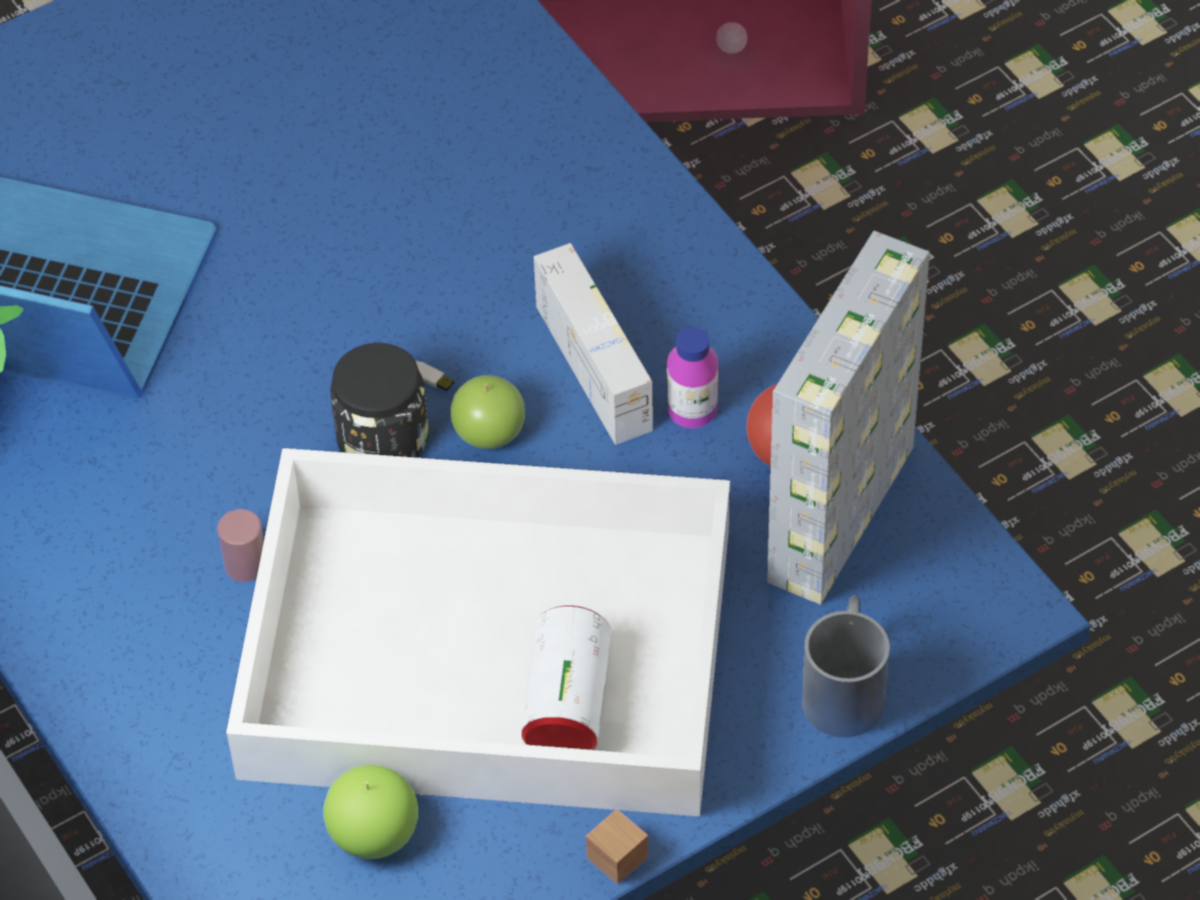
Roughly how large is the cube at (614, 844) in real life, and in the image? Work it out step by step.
Real size: about 4.8 cm
Opposite edges: (597, 827), (637, 866)
Apparent size = sqrt((637 - 597)^2 + (866 - 827)^2) = 56 px
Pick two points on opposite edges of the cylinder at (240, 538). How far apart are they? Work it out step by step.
Real size: about 6.8 cm
Opposite edges: (236, 510), (248, 581)
Apparent size = sqrt((248 - 236)^2 + (581 - 510)^2) = 72 px
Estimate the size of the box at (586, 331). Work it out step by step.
Real size: about 19.7 cm
Opposite edges: (542, 253), (645, 433)
Apparent size = sqrt((645 - 542)^2 + (433 - 253)^2) = 207 px
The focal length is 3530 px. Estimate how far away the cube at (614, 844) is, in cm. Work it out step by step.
Depth = focal length * real size / apparent size = 3530 * 4.8 / 56 = 302.6 cm
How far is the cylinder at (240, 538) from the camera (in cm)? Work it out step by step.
Depth = focal length * real size / apparent size = 3530 * 6.8 / 72 = 333.4 cm
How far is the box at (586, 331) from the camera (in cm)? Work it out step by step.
Depth = focal length * real size / apparent size = 3530 * 19.7 / 207 = 335.9 cm
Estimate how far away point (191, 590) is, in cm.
315.5
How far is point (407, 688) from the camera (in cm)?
308.4
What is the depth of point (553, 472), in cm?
313.1
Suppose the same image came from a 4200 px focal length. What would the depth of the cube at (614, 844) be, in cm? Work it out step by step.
Depth = focal length * real size / apparent size = 4200 * 4.8 / 56 = 360.0 cm
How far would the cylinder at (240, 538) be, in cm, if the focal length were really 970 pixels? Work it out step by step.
Depth = focal length * real size / apparent size = 970 * 6.8 / 72 = 91.6 cm
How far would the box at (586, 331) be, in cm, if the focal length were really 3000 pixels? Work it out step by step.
Depth = focal length * real size / apparent size = 3000 * 19.7 / 207 = 285.5 cm
